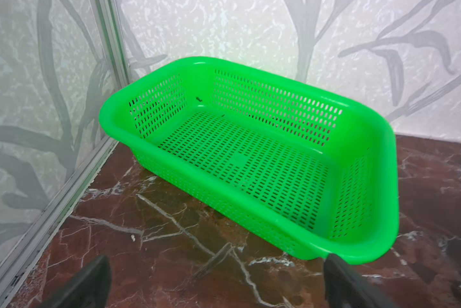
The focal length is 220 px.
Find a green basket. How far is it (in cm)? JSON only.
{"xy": [283, 153], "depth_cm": 38.8}
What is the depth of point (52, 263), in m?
0.251
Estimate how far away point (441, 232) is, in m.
0.303
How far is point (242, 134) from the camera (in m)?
0.421
